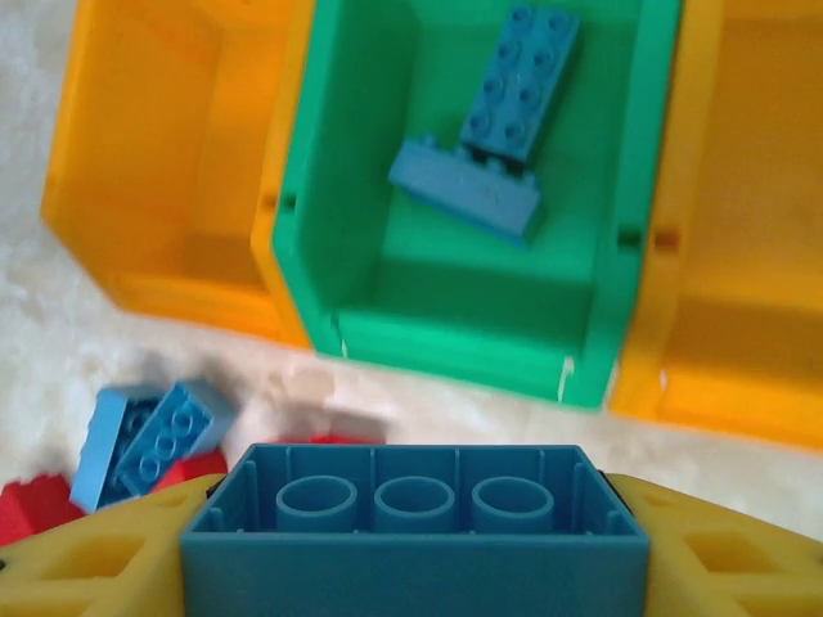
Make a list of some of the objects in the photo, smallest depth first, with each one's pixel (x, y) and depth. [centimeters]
orange plastic bin: [725, 334], 20.0 cm
green plastic bin: [374, 273], 24.3 cm
red toy brick: [212, 463], 26.6 cm
orange plastic bin: [175, 118], 26.7 cm
red toy brick: [39, 505], 28.7 cm

